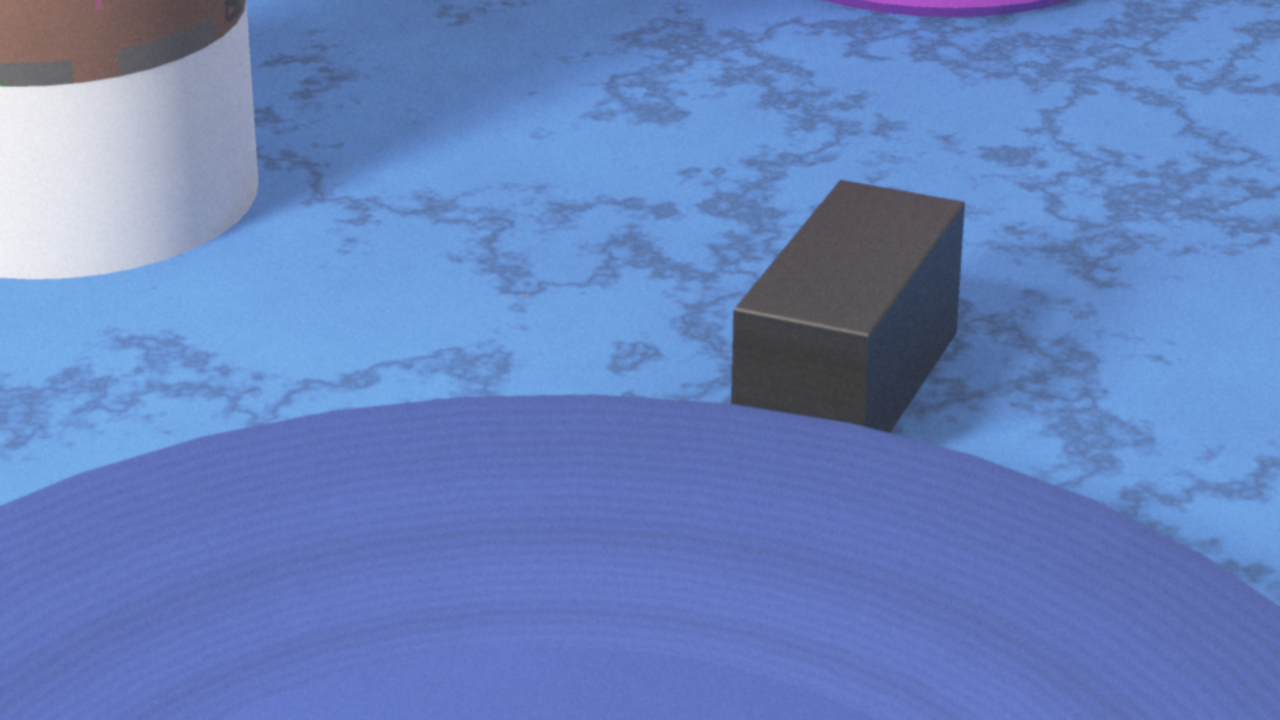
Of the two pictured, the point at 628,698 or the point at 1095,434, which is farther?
the point at 1095,434

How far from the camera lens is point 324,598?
44.1cm

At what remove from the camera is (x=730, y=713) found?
16.67 inches

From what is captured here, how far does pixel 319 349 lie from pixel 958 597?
0.477ft

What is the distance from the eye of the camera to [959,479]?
456 mm

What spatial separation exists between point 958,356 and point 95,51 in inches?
6.63

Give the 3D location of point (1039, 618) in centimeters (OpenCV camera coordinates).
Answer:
(6.0, 3.9, 43.0)

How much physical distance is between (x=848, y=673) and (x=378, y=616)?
0.07 metres

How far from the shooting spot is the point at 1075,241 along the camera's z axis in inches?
22.32

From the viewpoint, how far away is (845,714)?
1.389 feet

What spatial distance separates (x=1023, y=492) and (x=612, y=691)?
7.4 cm

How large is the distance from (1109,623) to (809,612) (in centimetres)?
4.5

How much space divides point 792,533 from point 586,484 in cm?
3.5

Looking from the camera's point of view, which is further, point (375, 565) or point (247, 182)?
point (247, 182)

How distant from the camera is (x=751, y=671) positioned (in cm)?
43.3

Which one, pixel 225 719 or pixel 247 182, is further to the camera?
pixel 247 182

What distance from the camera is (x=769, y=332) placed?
0.48 metres

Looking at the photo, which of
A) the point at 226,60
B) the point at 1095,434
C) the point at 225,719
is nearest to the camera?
the point at 225,719

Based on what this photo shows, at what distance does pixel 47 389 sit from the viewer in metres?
0.51

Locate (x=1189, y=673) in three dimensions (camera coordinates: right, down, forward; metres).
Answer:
(0.079, 0.045, 0.416)

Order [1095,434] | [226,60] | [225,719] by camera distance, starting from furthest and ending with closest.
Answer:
[226,60] → [1095,434] → [225,719]

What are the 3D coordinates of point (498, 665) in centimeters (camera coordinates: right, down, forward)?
(-2.1, 4.6, 43.4)

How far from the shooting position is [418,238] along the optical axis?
56.7cm
